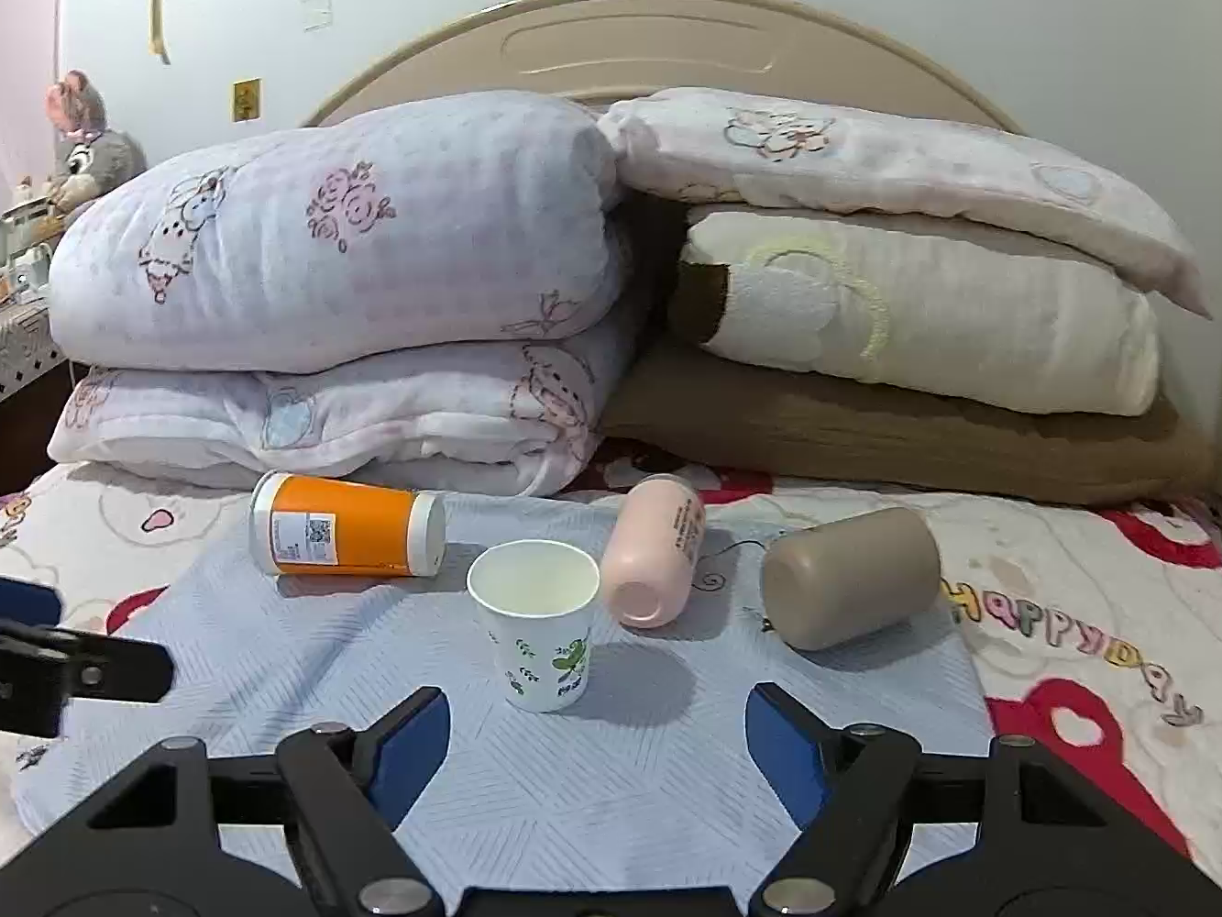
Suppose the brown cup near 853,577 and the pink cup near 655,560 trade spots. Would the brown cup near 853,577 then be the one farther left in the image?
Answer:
yes
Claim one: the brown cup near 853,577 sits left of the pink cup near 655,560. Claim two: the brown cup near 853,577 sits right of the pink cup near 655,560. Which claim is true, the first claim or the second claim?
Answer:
the second claim
